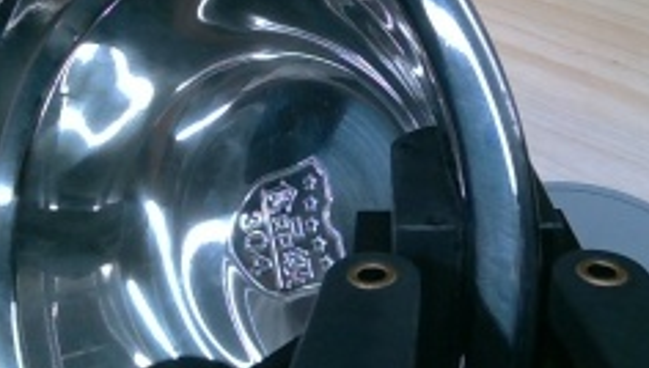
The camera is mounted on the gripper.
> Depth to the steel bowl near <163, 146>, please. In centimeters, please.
19 cm
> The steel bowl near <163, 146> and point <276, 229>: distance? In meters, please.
0.04 m
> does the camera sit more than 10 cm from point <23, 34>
yes
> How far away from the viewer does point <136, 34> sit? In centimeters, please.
18 cm
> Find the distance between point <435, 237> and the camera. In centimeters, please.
8 cm
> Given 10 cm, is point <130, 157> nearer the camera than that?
no
